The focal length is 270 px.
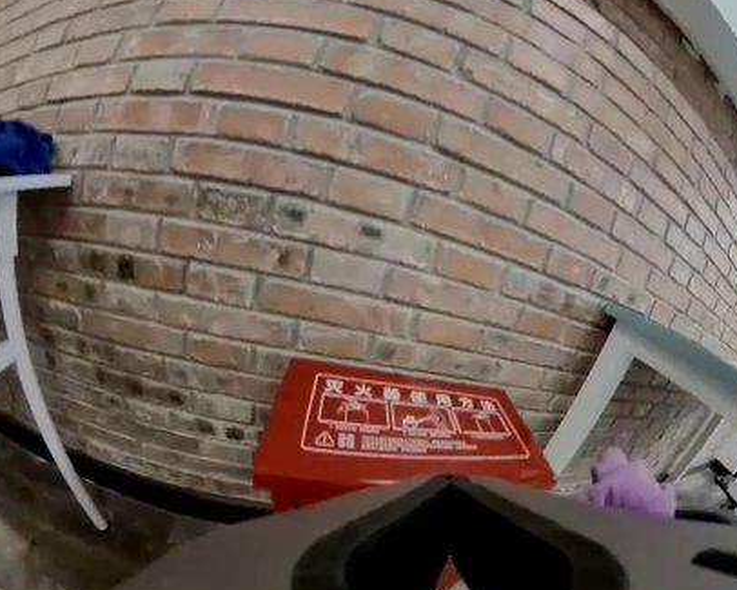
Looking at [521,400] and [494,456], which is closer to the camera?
[494,456]

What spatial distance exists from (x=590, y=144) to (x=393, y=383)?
51.6 centimetres

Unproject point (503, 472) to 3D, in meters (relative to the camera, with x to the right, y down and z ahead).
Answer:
(0.147, 0.203, 0.243)

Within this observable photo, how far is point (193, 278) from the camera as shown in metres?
0.413

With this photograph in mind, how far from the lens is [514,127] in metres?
0.354

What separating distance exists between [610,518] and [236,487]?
0.724m

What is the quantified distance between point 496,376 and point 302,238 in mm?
411

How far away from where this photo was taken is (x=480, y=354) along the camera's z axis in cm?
45.0

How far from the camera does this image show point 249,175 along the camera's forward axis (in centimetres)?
37.8

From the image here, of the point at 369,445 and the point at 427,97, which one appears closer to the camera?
the point at 369,445

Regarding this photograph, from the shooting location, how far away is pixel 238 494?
1.770ft

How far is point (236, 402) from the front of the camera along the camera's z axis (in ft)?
1.542

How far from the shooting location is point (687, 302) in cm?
41.7

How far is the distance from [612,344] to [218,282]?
71.4cm

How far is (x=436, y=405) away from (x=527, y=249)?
0.292 m

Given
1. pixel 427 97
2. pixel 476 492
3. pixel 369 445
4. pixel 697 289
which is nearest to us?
pixel 476 492

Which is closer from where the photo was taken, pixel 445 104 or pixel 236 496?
pixel 445 104

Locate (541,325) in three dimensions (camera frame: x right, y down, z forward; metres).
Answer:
(0.317, 0.048, 0.436)

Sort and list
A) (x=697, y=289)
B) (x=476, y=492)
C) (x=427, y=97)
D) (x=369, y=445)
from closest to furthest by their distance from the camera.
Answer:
1. (x=476, y=492)
2. (x=369, y=445)
3. (x=427, y=97)
4. (x=697, y=289)

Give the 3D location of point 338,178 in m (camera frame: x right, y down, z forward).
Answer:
(-0.044, -0.158, 0.381)

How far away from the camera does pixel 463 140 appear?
0.363m

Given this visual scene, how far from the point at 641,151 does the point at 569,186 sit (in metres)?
0.206

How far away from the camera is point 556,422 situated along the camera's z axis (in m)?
0.499
